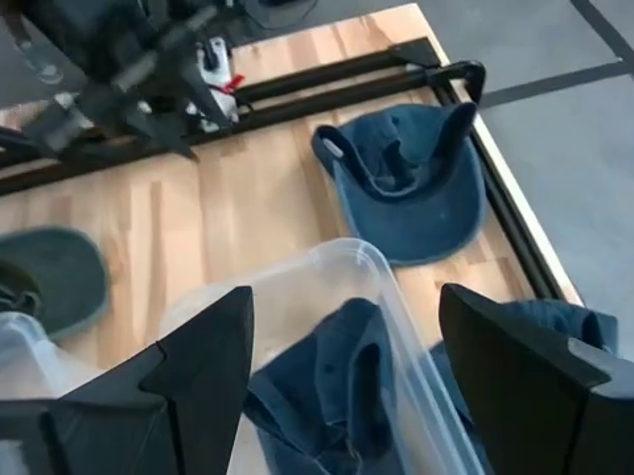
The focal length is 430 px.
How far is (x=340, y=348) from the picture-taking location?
0.373 m

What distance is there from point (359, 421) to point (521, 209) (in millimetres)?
315

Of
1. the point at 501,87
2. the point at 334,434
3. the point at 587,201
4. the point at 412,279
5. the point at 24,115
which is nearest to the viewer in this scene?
the point at 334,434

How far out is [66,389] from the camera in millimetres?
345

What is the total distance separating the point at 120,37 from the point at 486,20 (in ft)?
6.836

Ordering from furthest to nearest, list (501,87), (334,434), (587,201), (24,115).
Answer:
(501,87) > (587,201) > (24,115) > (334,434)

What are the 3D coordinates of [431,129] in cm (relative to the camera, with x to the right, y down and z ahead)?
(14.1, -13.3, 53.2)

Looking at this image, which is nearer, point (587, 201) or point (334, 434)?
point (334, 434)

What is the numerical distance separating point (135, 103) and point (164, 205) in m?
0.279

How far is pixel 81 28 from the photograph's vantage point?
0.297 m

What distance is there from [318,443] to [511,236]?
308mm

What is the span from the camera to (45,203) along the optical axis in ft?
1.988

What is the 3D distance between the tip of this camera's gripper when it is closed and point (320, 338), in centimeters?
30.2

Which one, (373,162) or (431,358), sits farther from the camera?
(373,162)

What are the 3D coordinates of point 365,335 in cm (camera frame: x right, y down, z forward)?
(3.7, 7.6, 33.2)

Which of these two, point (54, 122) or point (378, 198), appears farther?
point (378, 198)

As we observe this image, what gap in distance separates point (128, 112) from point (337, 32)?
0.491 meters

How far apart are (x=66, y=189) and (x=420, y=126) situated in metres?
0.502

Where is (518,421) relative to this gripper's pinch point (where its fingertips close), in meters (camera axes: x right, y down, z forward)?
(0.025, 0.014, -0.035)

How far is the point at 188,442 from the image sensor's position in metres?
0.065

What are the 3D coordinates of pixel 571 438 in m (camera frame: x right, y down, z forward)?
(0.037, 0.029, 0.062)

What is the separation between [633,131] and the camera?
1569mm

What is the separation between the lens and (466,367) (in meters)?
0.092

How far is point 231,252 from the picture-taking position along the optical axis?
0.533m

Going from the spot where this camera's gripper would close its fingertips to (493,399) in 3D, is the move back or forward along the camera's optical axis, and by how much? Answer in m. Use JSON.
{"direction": "back", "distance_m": 0.027}

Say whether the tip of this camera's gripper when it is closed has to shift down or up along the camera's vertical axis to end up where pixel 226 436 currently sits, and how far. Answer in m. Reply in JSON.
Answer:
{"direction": "down", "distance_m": 0.020}

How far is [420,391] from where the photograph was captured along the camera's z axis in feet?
1.406
